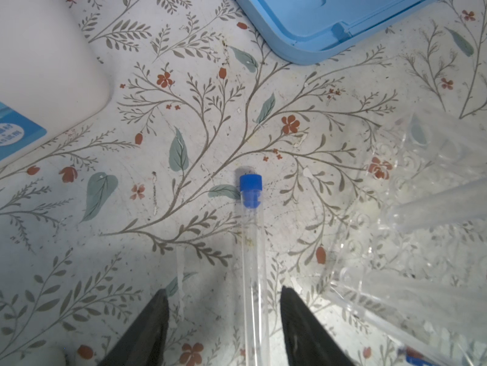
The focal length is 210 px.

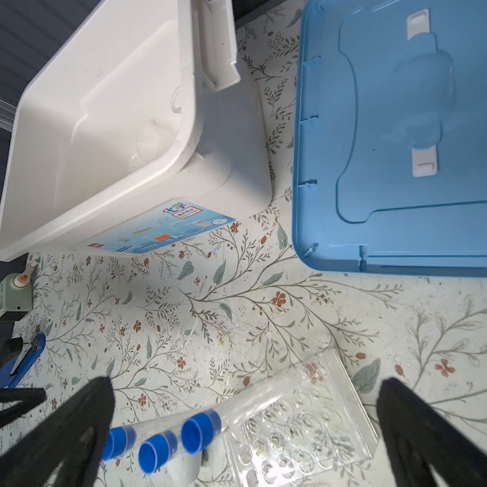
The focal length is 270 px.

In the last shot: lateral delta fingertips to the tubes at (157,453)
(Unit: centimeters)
4.8 centimetres left
